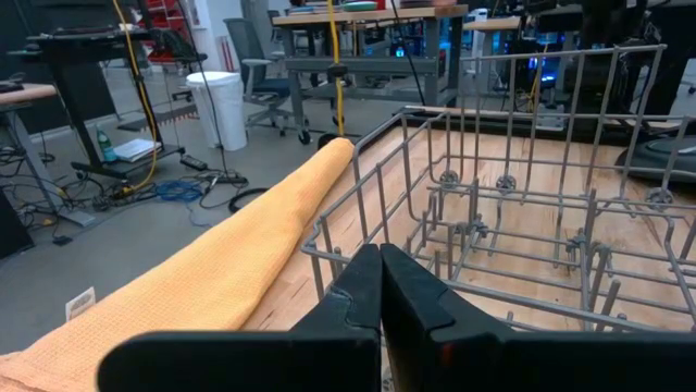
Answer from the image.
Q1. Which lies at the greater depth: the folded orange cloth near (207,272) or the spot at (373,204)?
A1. the spot at (373,204)

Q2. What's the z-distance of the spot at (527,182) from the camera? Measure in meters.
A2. 0.472 m

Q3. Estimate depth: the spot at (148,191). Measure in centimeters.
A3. 246.0 cm

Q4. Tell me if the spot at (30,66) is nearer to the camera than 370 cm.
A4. yes

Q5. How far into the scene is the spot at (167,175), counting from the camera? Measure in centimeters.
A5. 268.5 cm

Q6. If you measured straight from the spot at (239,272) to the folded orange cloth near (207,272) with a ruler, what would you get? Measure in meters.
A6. 0.028 m

